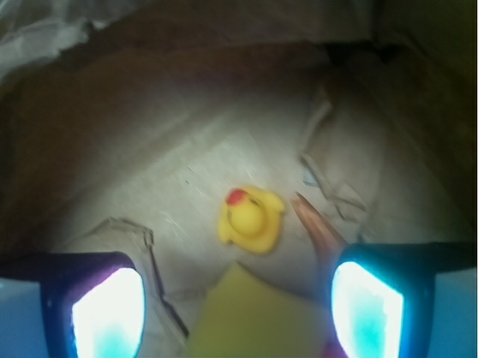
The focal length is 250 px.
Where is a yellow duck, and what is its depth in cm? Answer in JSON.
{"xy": [251, 210], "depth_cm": 11.2}
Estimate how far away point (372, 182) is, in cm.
12.7
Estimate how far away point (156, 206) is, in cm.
14.1
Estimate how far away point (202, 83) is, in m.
0.14
